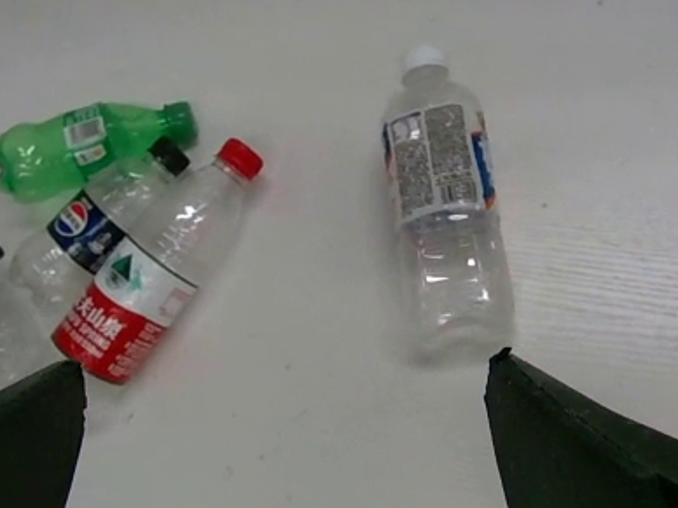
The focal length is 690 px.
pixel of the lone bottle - (442, 208)
